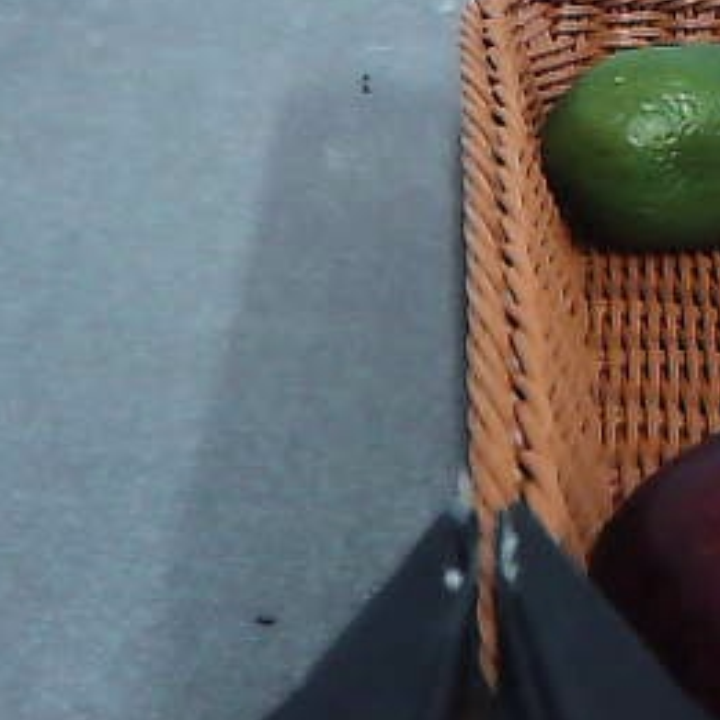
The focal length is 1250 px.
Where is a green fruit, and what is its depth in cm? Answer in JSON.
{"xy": [671, 150], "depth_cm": 33.7}
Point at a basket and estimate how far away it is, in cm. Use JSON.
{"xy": [611, 357], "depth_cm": 32.5}
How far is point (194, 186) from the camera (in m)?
0.394
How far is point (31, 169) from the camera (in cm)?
39.2
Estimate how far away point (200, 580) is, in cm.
26.5
